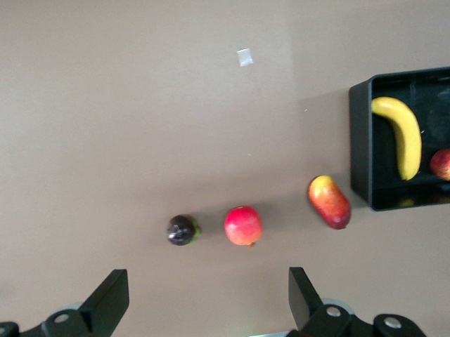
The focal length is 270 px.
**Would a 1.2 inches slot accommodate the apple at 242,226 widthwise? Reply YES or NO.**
NO

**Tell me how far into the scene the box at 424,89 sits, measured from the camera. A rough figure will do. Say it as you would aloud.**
twenty-two inches

